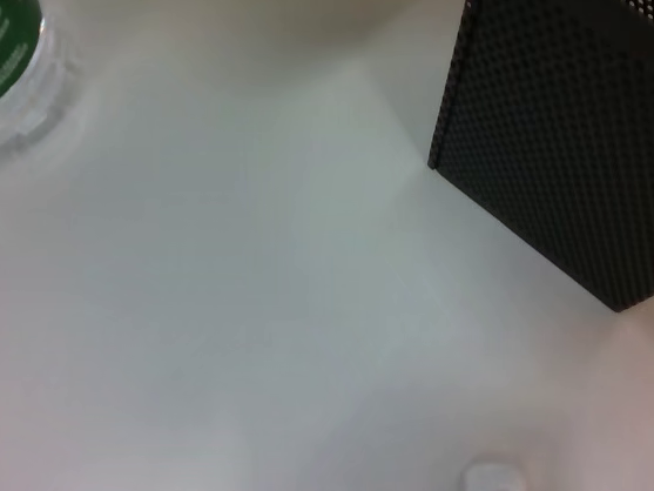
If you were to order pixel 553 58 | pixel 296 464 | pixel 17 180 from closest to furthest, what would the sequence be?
pixel 553 58 → pixel 296 464 → pixel 17 180

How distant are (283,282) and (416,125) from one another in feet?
0.216

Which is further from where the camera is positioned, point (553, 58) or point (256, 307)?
point (256, 307)

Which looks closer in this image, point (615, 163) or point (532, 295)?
point (615, 163)

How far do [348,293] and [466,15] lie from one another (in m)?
0.093

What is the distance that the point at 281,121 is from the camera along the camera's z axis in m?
0.228

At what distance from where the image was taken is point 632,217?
0.523ft

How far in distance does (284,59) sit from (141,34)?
0.163 ft

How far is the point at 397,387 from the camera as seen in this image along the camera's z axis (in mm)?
203

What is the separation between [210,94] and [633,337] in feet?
0.487

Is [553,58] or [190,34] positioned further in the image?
[190,34]

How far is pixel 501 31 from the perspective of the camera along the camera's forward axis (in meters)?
0.140

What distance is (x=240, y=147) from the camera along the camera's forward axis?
0.226 metres

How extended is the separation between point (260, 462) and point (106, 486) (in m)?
0.043

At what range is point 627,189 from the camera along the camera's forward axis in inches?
5.97

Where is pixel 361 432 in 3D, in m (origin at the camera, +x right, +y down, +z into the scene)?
(0.010, 0.052, 0.200)

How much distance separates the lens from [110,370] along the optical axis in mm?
208

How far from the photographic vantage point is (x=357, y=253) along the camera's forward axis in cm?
21.5

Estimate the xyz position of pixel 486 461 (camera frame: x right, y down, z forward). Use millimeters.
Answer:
(44, 59, 197)

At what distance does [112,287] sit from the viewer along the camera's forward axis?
0.215m

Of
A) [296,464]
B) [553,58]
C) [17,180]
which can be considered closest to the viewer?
[553,58]

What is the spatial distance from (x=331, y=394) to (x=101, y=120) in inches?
4.52

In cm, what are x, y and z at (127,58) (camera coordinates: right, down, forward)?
(-6.6, -6.2, 23.7)
